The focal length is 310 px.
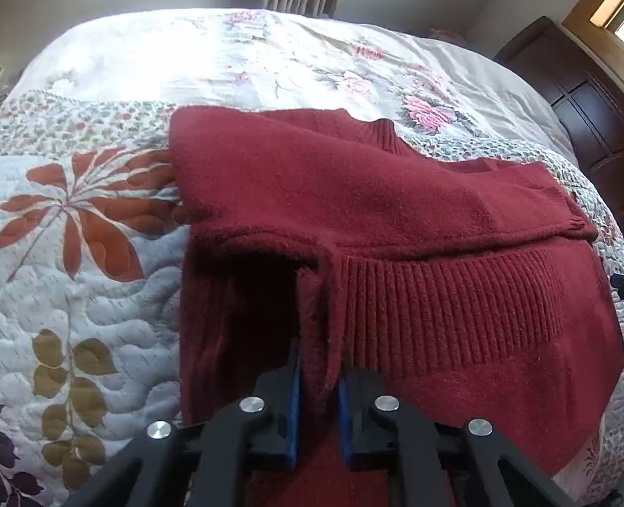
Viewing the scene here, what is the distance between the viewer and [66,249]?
0.462ft

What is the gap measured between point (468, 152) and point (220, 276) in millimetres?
448

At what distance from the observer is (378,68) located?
735 millimetres

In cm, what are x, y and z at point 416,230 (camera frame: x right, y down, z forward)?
(6.7, -1.5, 18.8)

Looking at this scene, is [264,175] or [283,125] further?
[283,125]

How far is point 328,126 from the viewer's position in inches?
12.54

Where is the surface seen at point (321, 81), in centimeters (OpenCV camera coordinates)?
(2.1, -41.8, 65.4)

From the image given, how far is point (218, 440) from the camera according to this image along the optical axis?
6.2cm

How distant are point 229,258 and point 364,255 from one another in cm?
7.6

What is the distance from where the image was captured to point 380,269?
0.553 ft

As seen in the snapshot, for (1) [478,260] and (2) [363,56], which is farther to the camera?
(2) [363,56]

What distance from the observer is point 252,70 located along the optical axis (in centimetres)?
61.2

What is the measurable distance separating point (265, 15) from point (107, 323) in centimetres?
100.1

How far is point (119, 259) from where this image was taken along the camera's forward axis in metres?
0.155

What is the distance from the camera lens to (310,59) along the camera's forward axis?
70.6cm

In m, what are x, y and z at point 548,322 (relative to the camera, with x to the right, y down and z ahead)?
(0.158, 0.044, 0.153)

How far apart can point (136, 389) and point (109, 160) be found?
162 mm

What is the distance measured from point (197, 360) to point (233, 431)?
0.077 metres

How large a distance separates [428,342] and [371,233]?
73 millimetres

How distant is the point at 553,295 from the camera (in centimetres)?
16.5

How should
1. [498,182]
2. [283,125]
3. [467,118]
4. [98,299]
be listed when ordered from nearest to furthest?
[98,299], [283,125], [498,182], [467,118]

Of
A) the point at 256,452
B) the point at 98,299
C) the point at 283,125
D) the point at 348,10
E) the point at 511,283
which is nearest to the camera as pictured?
the point at 256,452
